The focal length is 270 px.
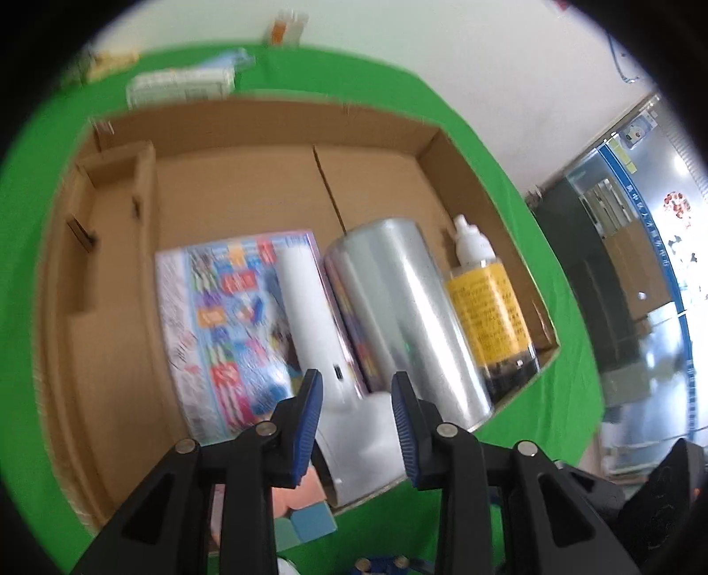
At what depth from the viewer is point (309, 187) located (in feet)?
0.899

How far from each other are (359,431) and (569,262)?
2.453 m

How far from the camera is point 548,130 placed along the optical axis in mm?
1061

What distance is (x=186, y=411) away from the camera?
0.438 feet

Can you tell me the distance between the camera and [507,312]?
20.3cm

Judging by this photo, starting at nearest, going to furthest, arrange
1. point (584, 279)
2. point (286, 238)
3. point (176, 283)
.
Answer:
point (176, 283)
point (286, 238)
point (584, 279)

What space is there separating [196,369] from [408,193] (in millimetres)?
316

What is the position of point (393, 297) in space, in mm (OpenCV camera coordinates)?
(25, -5, 175)

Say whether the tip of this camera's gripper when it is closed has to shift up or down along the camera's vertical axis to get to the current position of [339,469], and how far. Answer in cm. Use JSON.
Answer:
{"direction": "down", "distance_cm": 4.3}

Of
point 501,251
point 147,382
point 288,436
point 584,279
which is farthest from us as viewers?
point 584,279

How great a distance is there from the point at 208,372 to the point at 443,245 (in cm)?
29.4

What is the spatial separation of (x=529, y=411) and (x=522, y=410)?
18 millimetres

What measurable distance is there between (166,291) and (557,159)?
2.290 metres

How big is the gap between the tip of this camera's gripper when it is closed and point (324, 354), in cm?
2.5

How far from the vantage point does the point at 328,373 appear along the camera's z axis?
5.65 inches

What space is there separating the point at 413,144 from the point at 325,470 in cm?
40.7

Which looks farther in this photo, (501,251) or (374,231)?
(501,251)

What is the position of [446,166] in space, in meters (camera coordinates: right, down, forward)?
(0.131, -0.197, 0.338)

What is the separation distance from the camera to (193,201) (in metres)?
0.215

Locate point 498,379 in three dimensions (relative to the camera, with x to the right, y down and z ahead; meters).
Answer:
(0.119, 0.062, 0.197)

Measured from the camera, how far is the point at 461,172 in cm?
32.0

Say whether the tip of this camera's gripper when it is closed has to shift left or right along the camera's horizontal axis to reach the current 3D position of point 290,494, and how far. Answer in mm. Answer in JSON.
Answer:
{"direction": "left", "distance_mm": 28}

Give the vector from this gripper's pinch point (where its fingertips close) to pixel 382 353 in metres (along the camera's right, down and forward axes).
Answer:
(0.018, -0.003, 0.045)

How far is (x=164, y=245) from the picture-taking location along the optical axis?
0.191 meters

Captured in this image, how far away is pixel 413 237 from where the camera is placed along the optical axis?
0.188 metres

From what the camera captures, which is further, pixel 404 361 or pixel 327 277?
pixel 327 277

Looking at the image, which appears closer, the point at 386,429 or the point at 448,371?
the point at 386,429
